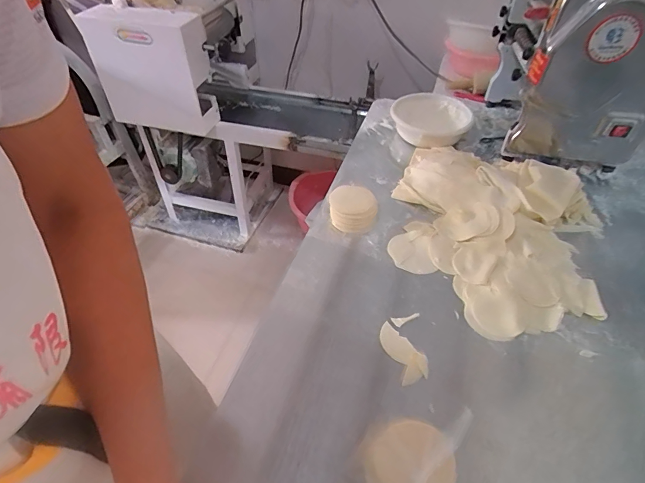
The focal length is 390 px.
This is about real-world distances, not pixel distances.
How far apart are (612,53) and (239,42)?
121.8cm

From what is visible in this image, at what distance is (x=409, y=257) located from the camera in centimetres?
69.6

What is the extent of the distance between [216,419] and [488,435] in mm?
340

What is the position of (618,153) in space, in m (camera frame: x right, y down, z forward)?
(0.632, -0.189, 0.839)

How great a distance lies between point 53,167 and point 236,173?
1323mm

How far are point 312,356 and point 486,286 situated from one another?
307mm

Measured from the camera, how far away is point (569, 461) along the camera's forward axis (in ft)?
1.540

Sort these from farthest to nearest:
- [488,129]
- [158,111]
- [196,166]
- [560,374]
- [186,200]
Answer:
[186,200] > [196,166] > [158,111] > [488,129] > [560,374]

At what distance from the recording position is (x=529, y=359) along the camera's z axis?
0.566 m

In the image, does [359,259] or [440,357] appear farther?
[359,259]

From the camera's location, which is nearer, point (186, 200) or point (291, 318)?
point (291, 318)

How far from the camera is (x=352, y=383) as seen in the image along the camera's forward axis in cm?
53.9

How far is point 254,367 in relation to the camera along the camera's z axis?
1.804 feet

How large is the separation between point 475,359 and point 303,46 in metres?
1.442

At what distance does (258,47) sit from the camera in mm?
1716

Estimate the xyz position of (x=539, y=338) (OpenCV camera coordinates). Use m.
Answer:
(0.326, 0.146, 0.589)

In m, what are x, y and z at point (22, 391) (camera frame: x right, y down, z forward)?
(-0.180, 0.090, 0.235)

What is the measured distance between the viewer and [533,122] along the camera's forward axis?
836mm

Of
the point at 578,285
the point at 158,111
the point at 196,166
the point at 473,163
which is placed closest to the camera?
the point at 578,285

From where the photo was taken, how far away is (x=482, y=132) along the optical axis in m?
1.031

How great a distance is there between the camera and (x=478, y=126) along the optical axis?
106.4 centimetres

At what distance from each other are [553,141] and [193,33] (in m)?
1.035
